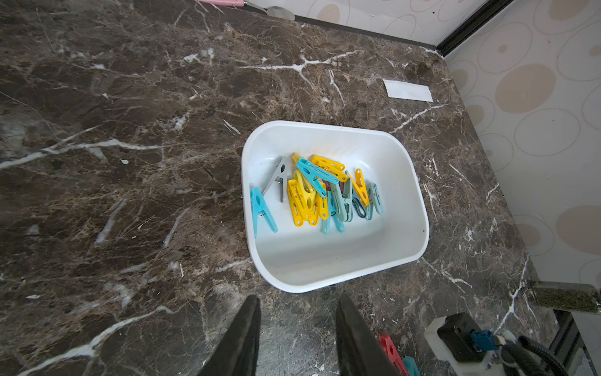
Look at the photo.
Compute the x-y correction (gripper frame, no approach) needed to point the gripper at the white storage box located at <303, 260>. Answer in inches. right 0.3, down 4.2
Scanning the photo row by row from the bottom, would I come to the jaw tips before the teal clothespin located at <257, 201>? yes
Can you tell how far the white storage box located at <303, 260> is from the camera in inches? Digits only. 10.3
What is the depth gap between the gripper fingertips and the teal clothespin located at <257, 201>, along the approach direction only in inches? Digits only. 6.1
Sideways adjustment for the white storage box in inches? right 0.3
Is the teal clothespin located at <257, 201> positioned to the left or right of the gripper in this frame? left
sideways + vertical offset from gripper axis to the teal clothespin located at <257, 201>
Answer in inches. left 1.8, down 1.5
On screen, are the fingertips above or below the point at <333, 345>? above
